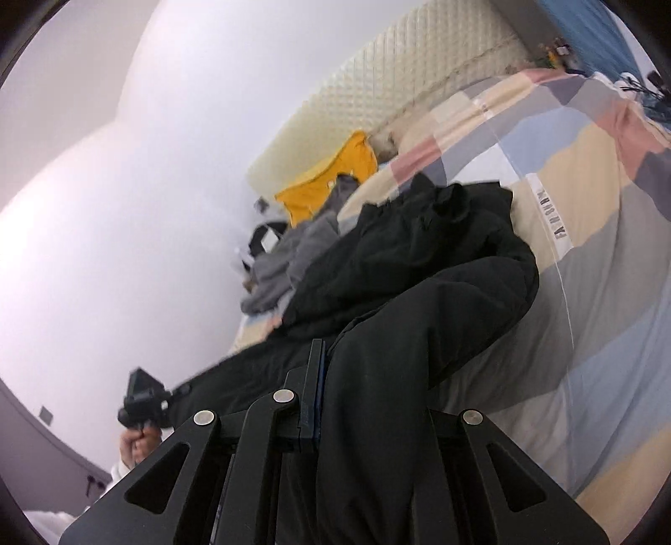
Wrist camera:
At which pixel can you see the quilted cream headboard, and how far away, in meters? Don't guess: give N/A if it isn't shown.
377,97, 0.97 meters
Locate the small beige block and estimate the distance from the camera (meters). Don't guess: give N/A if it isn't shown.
N/A
